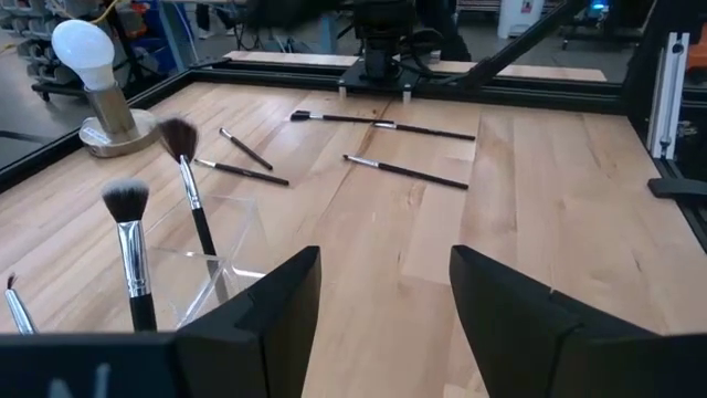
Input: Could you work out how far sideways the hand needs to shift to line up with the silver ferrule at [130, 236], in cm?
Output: That's 15 cm left.
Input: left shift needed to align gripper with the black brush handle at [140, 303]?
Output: Yes
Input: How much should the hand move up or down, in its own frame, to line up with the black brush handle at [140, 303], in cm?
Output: Move 8 cm down.
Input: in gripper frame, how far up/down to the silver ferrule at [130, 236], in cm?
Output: Go 4 cm down.
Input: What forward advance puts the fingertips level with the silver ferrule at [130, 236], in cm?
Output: 10 cm from the fingertips.
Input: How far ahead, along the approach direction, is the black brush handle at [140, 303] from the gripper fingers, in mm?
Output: Approximately 84 mm.
